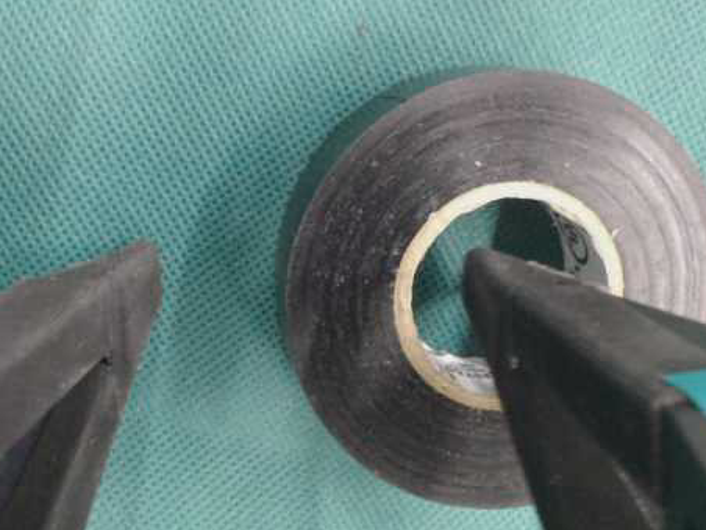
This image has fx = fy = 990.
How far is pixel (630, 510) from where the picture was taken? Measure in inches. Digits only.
5.1
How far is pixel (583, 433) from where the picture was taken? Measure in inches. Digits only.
5.3
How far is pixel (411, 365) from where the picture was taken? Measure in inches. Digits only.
6.3
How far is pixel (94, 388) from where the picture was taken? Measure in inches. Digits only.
5.5
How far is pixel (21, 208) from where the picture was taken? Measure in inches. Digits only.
6.2
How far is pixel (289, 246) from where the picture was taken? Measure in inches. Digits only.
6.1
